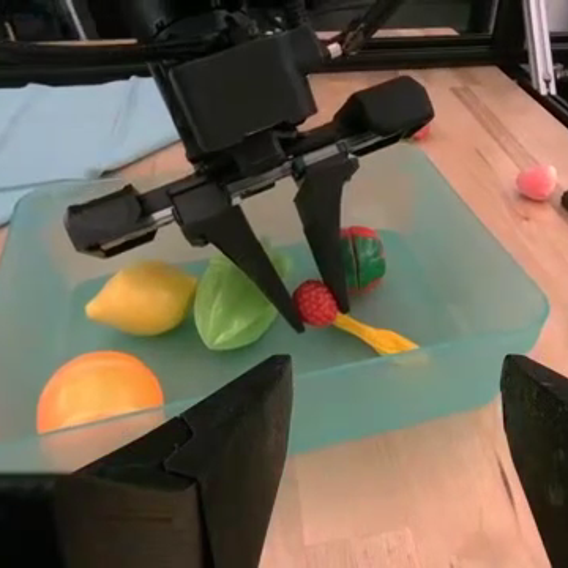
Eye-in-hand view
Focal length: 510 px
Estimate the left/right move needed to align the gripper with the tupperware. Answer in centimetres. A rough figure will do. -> Right 7 centimeters.
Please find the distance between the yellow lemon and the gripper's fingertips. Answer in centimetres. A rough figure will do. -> 21 centimeters.
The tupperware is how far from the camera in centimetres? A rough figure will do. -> 28 centimeters.
